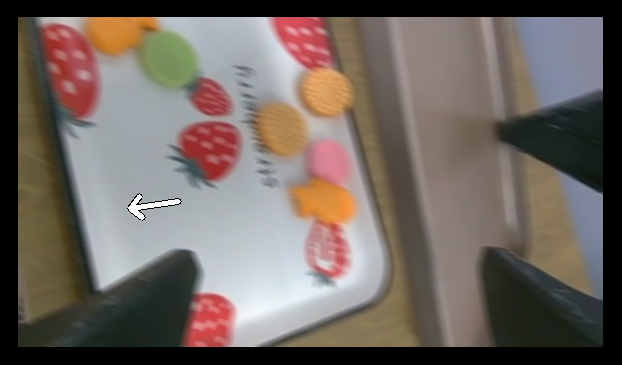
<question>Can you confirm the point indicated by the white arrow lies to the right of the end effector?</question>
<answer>nope</answer>
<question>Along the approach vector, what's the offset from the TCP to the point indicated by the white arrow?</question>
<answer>14.3 centimeters</answer>
